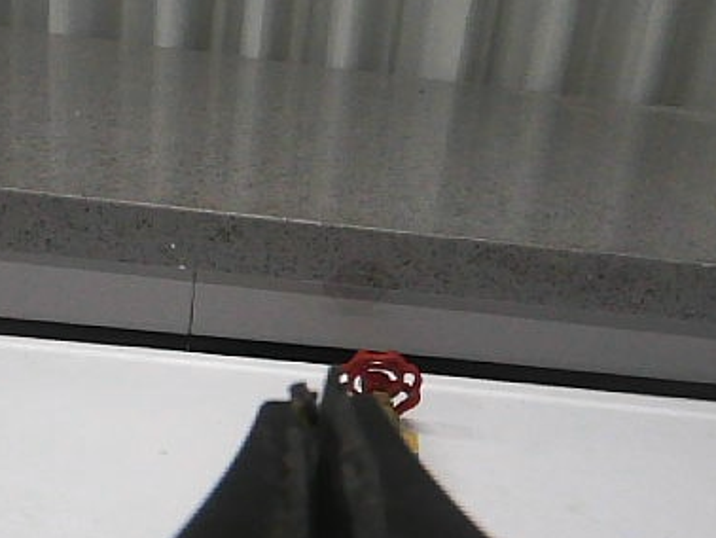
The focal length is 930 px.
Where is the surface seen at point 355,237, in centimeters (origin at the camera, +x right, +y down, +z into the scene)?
(-0.2, -1.9, 57.2)

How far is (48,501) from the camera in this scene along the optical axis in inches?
17.41

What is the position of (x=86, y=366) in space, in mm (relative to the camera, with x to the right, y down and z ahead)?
(-167, 60, 567)

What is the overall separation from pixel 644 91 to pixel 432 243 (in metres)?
0.71

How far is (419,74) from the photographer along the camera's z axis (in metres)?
1.17

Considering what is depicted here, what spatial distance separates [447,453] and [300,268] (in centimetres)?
14.4

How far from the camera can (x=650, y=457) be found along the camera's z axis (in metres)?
0.56

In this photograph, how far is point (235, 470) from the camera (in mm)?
102

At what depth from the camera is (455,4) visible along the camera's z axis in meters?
1.12

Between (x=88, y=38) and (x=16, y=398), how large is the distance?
729mm

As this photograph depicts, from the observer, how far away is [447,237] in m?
0.57

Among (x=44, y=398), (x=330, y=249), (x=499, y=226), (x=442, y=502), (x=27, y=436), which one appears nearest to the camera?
(x=442, y=502)

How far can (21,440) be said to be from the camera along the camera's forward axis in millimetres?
486

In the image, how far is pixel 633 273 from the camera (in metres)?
0.59

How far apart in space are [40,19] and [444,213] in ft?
2.46

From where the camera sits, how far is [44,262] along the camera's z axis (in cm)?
57.8

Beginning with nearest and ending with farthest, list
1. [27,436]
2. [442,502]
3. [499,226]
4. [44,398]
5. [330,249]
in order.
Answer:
[442,502] < [27,436] < [44,398] < [330,249] < [499,226]

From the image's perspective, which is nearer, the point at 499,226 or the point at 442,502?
the point at 442,502

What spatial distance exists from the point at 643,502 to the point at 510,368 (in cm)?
14.5

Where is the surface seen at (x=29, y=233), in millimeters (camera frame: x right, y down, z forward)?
(-202, -22, 563)

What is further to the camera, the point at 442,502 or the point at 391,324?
the point at 391,324

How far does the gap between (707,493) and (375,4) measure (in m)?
0.77
